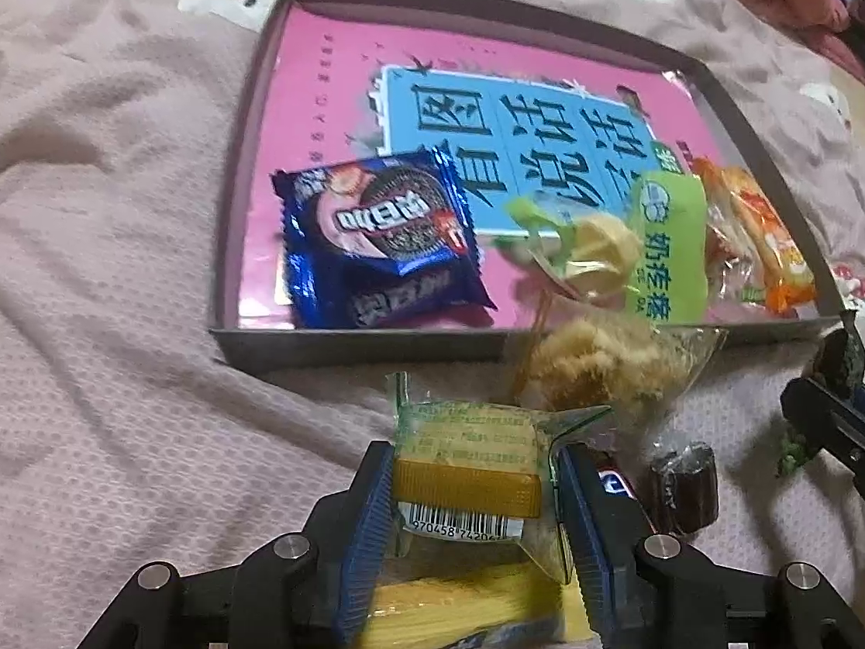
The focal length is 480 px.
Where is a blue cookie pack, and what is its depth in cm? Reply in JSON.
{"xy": [382, 246], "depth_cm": 14.3}
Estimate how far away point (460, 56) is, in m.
0.245
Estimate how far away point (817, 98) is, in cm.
37.5
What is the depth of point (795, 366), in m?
0.218
